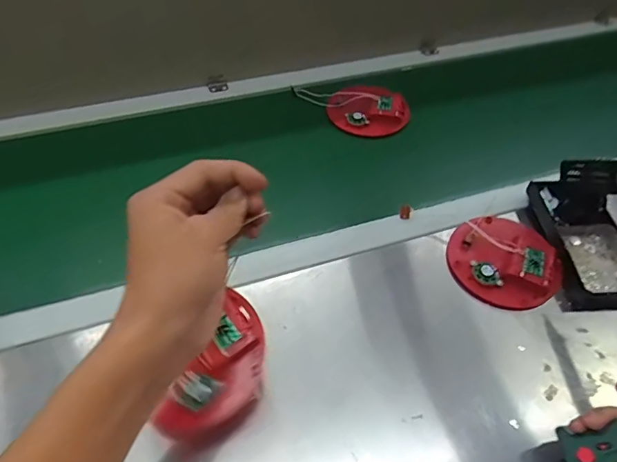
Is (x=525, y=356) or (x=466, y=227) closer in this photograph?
(x=525, y=356)

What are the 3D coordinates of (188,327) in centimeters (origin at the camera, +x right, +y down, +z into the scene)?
(-6.9, 5.5, 27.0)

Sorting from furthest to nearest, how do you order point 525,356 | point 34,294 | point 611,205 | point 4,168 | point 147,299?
1. point 34,294
2. point 4,168
3. point 611,205
4. point 525,356
5. point 147,299

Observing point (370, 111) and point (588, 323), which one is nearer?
point (588, 323)

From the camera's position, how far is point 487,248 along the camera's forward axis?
20.91 inches

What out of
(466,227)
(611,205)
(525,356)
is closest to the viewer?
(525,356)

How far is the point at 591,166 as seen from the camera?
51.6cm

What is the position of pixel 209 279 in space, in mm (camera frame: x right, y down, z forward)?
(-57, 28, 269)

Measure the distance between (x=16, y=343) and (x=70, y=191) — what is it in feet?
1.250

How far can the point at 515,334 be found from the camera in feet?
1.562

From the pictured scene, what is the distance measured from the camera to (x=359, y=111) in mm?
705

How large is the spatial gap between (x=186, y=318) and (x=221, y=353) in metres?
0.122

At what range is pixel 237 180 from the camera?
0.312 m

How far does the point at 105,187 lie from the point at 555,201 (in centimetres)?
69.6

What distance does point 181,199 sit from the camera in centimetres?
30.0

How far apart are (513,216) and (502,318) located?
18.8cm

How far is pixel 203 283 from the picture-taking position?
0.870 feet

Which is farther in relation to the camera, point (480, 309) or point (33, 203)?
point (33, 203)

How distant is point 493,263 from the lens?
0.525 meters

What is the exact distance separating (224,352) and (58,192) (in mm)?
569

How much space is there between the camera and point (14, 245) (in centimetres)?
79.6

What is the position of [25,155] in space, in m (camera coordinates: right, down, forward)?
(-0.451, -0.121, 0.751)

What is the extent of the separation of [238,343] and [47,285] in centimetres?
61.7
